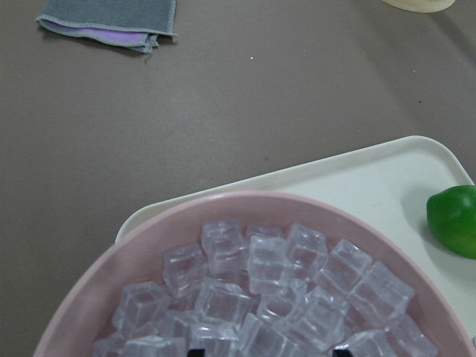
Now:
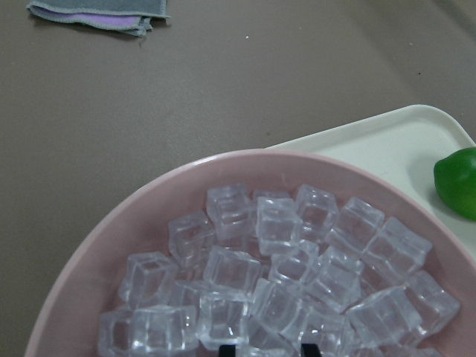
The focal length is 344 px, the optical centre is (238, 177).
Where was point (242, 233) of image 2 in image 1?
[234, 268]
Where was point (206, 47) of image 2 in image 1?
[211, 67]
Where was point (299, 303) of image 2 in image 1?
[284, 341]
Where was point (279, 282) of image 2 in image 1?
[267, 317]
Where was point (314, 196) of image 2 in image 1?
[305, 236]
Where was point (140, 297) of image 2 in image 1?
[132, 326]
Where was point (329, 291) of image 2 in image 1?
[315, 329]
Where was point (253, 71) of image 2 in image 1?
[256, 94]
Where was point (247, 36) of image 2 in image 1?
[252, 57]
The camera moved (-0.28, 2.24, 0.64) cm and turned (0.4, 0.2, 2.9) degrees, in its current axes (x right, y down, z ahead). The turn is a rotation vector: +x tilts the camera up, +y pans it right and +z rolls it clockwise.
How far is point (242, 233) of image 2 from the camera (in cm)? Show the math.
In image 1: (234, 268)
Lens distortion: small
With the camera's turn undone = (234, 268) rotated by (-0.4, -0.2, -2.9) degrees = (237, 271)
Shift in y = 271 - 233 = 38 px
Pixels from centre = 271 - 177 = 94 px
Depth = (focal length * move down - pixels from centre * move ahead) / shift = (344 * 2.24 - 94 * 0.64) / 38 = (770.56 - 60.16) / 38 = 710.4 / 38 = 18.7 cm
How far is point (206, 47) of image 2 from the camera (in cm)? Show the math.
In image 1: (211, 67)
Lens distortion: small
With the camera's turn undone = (211, 67) rotated by (-0.4, -0.2, -2.9) degrees = (204, 71)
Shift in y = 71 - 47 = 24 px
Pixels from centre = 71 - 177 = -106 px
Depth = (focal length * move down - pixels from centre * move ahead) / shift = (344 * 2.24 - (-106) * 0.64) / 24 = (770.56 - (-67.84)) / 24 = 838.4 / 24 = 34.9 cm
